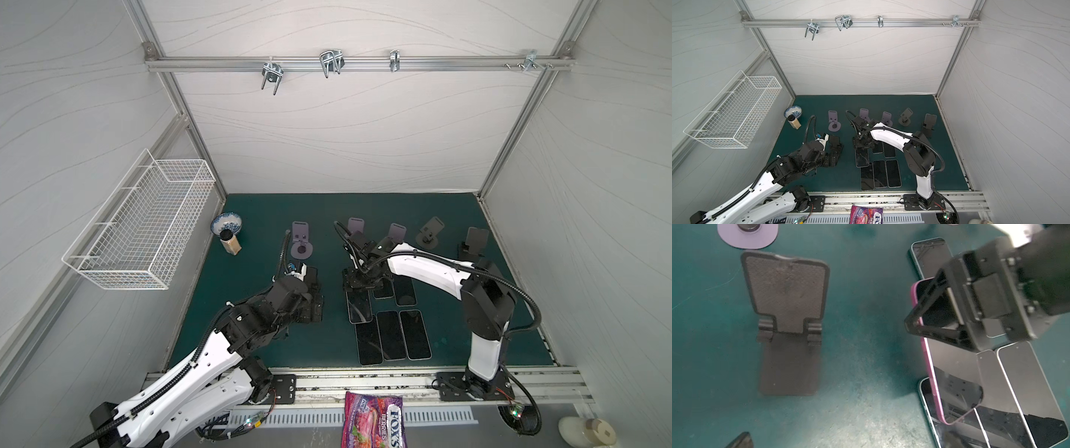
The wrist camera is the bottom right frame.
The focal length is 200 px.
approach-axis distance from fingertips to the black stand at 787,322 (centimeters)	13.1
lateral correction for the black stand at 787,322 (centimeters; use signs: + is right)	-6.1
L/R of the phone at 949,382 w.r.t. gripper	right
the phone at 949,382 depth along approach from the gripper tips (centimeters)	9.9
